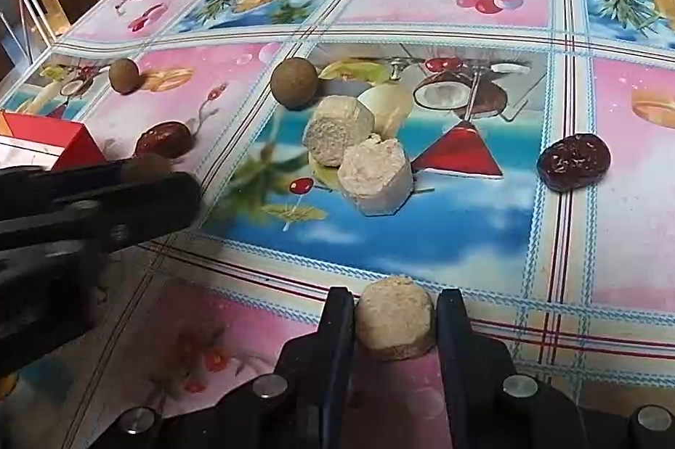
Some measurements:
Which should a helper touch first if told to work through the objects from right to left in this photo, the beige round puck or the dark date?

The dark date

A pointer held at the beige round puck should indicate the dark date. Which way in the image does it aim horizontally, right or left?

Right

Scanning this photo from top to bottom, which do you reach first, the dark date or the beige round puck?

The dark date

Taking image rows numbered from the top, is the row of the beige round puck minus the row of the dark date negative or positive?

Positive

